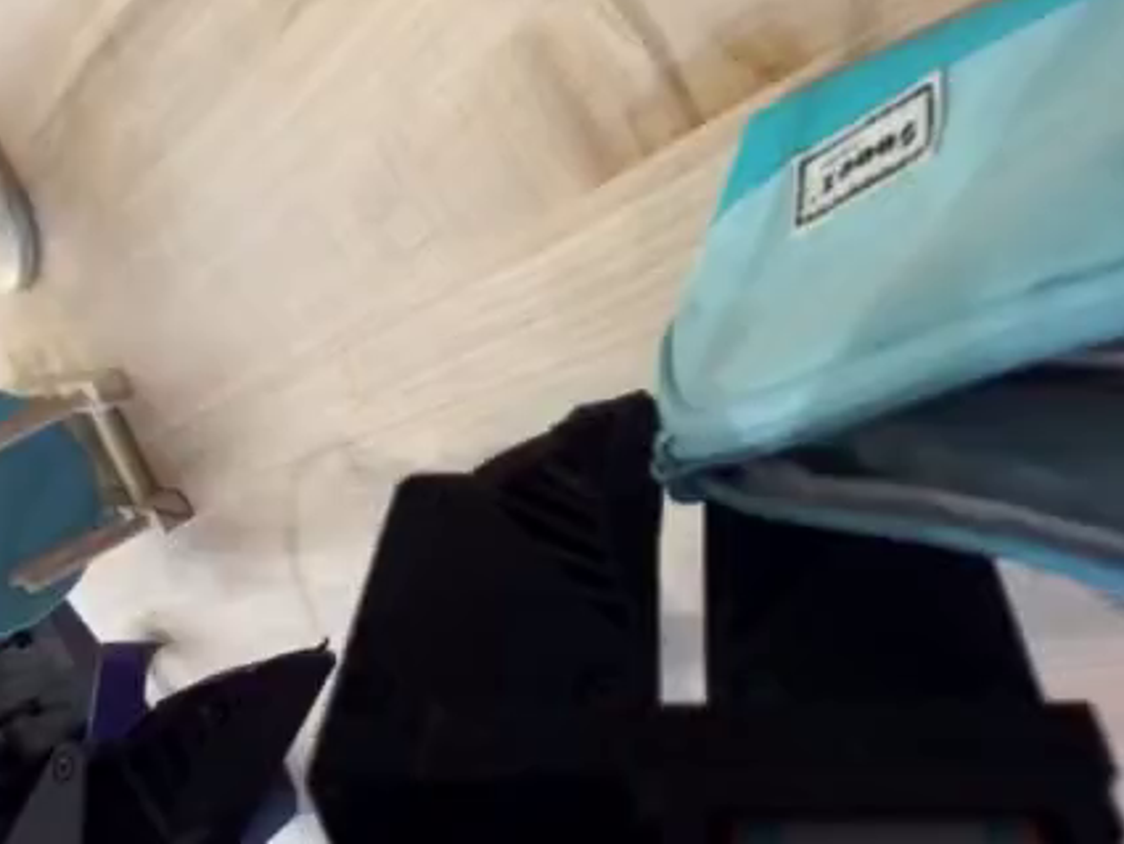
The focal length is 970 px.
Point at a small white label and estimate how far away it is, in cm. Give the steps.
Position in the image: (855, 160)
Edge pixels: (797, 195), (940, 109)
Size in pixels = √((940 - 797)² + (195 - 109)²) = 167 px
Actual size ≈ 3.3 cm
Depth = focal length · actual size / size in pixels = 970 · 3.3 / 167 = 19.2 cm
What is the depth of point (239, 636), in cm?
51.8
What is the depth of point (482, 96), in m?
0.28
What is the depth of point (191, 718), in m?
0.25
